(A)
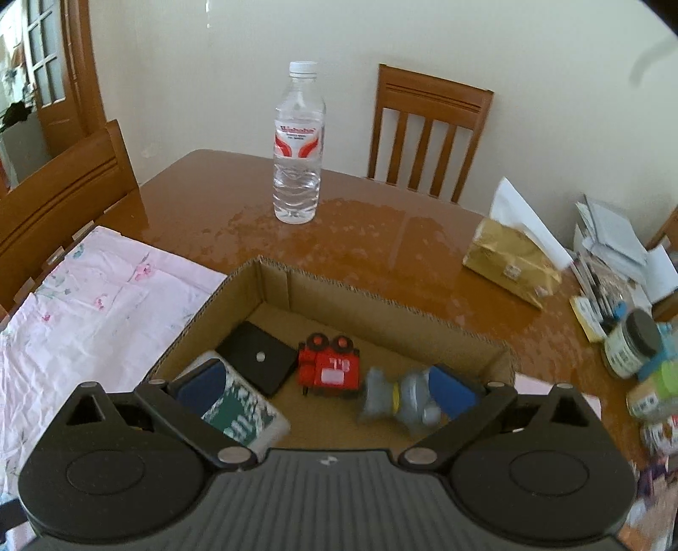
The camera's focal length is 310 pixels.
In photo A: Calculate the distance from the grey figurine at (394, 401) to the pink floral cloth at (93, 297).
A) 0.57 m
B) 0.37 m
B
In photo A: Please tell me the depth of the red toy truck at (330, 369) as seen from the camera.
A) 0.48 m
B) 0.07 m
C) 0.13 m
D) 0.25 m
D
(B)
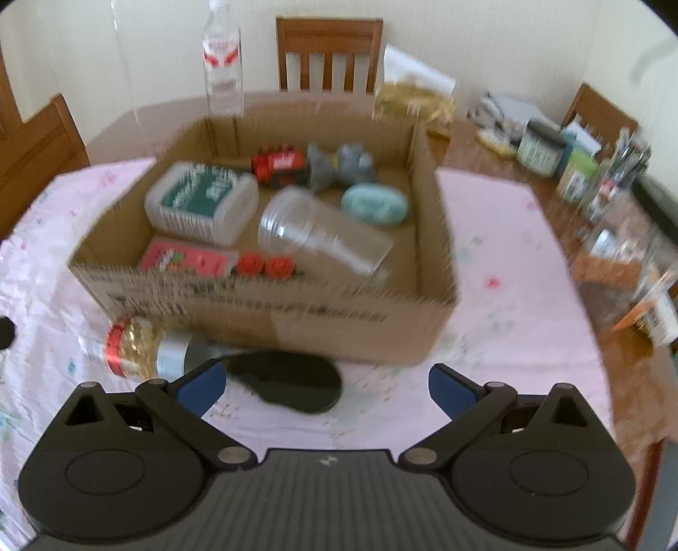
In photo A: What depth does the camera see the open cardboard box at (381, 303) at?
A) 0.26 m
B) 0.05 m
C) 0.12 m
A
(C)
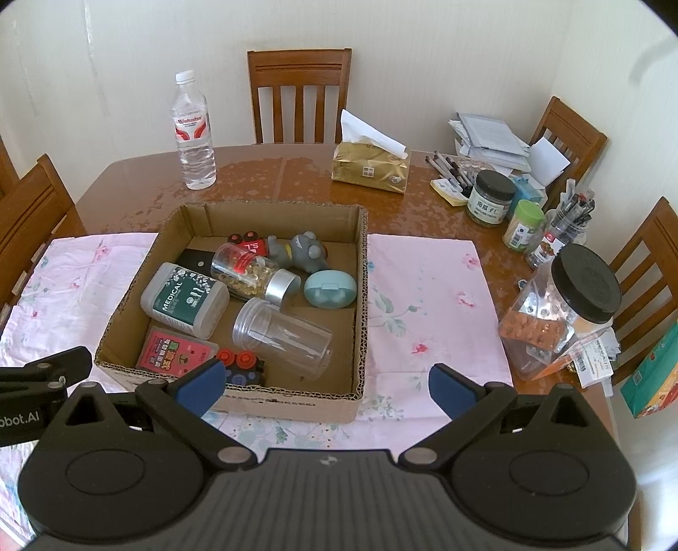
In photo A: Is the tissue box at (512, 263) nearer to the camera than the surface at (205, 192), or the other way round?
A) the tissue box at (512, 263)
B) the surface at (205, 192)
A
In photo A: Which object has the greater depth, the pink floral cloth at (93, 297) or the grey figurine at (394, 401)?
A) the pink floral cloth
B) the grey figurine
A
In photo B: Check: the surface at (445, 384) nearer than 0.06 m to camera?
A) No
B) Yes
A
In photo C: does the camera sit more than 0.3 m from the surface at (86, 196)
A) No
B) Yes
B
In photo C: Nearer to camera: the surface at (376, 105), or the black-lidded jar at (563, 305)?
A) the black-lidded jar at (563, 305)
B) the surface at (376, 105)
A
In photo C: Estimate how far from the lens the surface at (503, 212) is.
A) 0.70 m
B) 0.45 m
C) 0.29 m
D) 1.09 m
B
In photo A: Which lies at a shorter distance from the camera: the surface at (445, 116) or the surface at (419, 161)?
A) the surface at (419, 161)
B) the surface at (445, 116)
B
